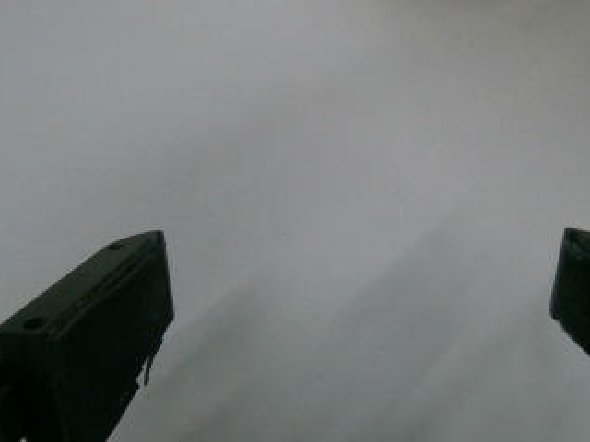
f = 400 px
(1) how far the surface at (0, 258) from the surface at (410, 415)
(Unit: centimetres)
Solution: My estimate is 13.5 cm.
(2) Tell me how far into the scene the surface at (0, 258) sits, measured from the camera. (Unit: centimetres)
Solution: Roughly 13.4 cm.
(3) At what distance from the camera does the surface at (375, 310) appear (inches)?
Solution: Around 4.8 in.
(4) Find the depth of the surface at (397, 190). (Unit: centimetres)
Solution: It's about 14.1 cm away.
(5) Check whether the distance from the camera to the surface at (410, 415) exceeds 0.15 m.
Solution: no
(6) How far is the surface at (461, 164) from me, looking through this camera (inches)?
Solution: 5.7 in or so.
